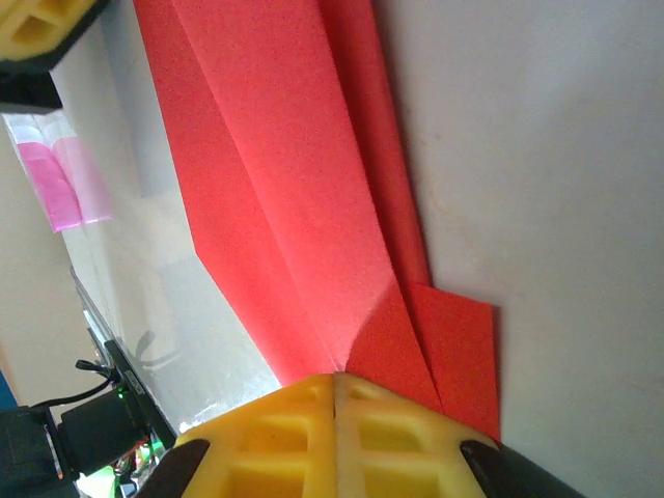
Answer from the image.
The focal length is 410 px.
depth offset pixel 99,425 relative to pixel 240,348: 8.5 inches
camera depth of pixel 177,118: 4.7 inches
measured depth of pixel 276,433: 2.8 inches
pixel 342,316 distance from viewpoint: 3.3 inches
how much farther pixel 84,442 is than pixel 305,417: 11.0 inches
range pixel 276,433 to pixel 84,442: 14.5 inches
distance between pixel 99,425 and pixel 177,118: 13.8 inches
